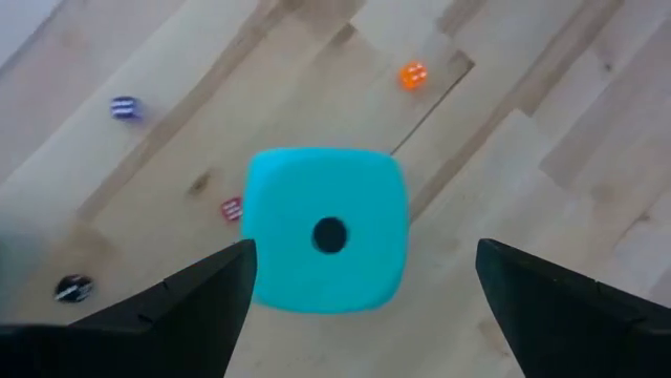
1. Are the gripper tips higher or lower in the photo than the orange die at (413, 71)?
The gripper tips are lower in the photo.
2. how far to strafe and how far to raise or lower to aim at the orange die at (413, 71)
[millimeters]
Move the gripper 41 millimetres right and 53 millimetres up.
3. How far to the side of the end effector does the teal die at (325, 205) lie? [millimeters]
Should be 16 millimetres left.
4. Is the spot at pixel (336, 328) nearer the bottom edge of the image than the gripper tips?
Yes.
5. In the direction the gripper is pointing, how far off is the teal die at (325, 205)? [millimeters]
Still 50 millimetres.
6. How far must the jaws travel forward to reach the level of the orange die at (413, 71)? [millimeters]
I'd say 151 millimetres.
